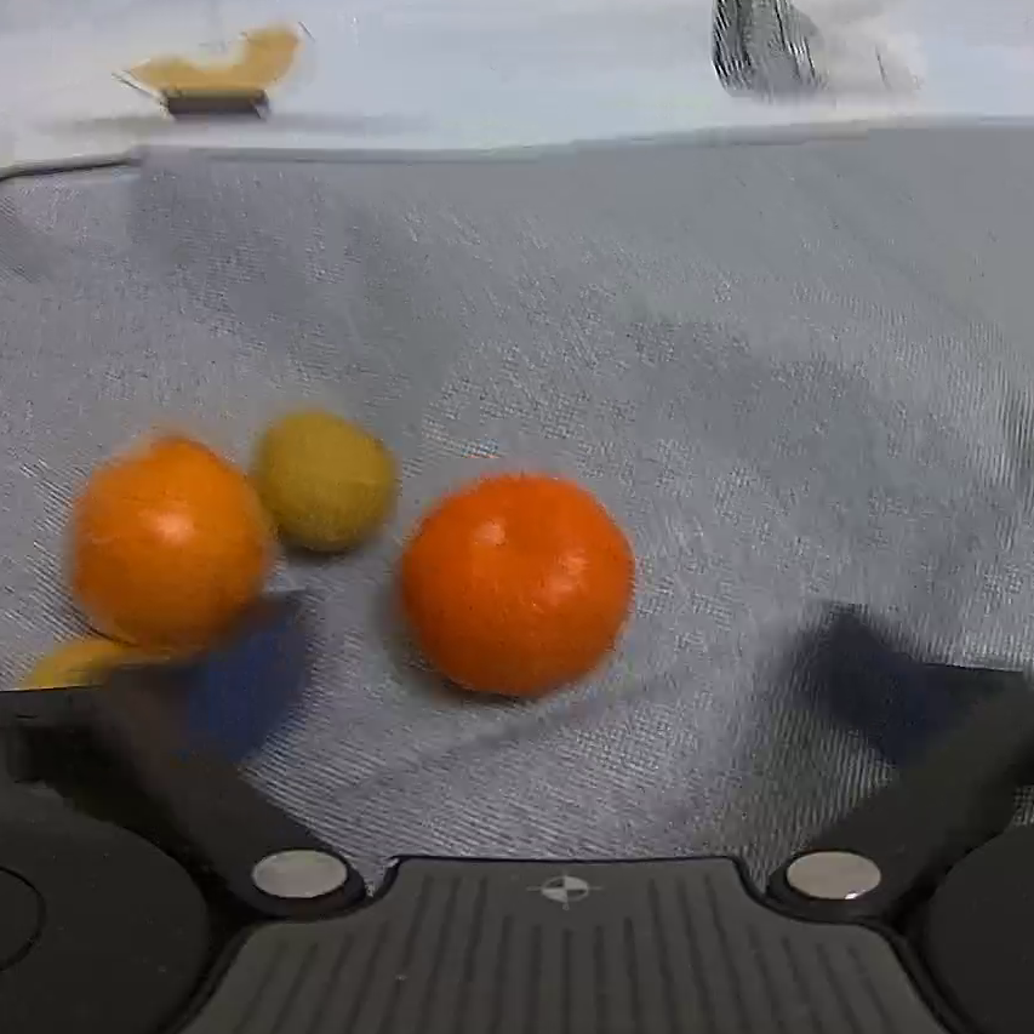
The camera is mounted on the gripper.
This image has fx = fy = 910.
Suppose the picture is rotated 270 degrees clockwise. Is the yellow-green fruit located at <326, 480> then in the top or bottom half?
Bottom

Would pulling the deep orange fruit located at <514, 583> toward the yellow-green fruit located at <326, 480> mean dragging it to the right in the image?
No

